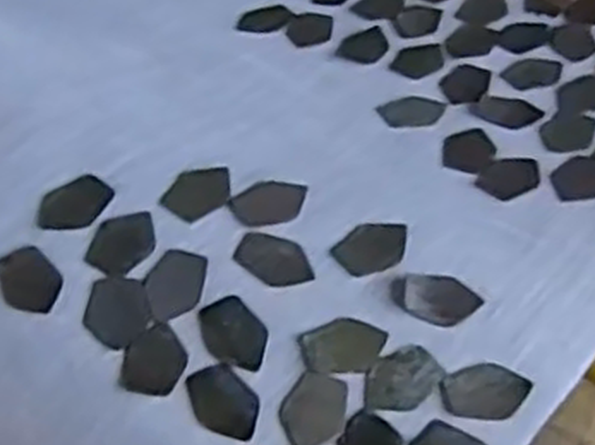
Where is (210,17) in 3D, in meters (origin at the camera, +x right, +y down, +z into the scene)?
(-0.080, -0.187, 0.934)

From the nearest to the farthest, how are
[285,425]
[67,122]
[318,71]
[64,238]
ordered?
[285,425]
[64,238]
[67,122]
[318,71]

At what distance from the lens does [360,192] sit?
2.467ft

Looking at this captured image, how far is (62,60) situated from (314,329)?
0.345 metres

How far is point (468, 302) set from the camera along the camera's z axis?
690mm

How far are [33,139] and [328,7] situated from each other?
32.8 cm

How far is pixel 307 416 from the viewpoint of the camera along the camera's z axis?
64.1 centimetres

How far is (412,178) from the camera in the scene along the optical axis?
0.772 meters

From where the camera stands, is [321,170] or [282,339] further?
[321,170]

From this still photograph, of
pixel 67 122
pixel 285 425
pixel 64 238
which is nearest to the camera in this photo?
pixel 285 425

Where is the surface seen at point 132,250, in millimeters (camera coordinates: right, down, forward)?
(-112, 19, 701)

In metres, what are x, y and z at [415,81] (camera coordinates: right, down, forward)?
(0.101, -0.121, 0.876)

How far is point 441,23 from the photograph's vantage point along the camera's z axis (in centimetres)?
94.1

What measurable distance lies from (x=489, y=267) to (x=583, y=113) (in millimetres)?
210

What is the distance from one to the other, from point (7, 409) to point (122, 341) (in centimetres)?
8.2

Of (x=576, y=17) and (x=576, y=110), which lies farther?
(x=576, y=17)

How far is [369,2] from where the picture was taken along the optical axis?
963 mm

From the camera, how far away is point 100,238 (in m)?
0.705

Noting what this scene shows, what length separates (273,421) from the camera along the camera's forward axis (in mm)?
637

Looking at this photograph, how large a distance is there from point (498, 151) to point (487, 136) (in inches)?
0.78

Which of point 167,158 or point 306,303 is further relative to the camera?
point 167,158

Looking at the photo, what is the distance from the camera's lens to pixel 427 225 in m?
0.733
